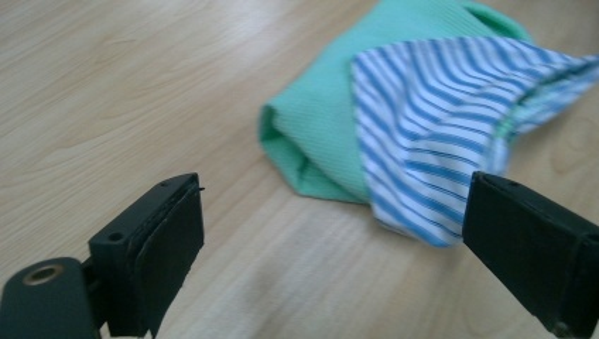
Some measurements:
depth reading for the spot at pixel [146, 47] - 9.0 inches
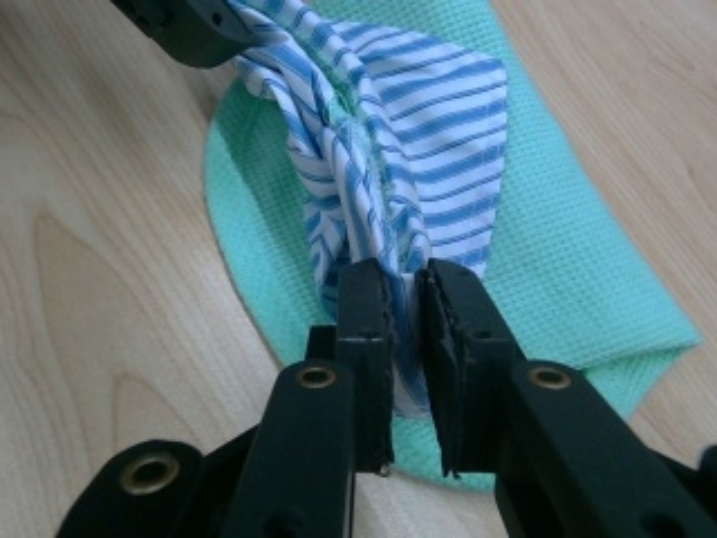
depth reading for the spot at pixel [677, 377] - 6.4 inches
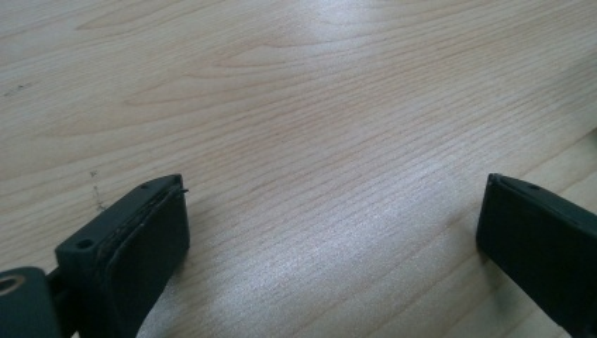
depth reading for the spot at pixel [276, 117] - 4.7 inches
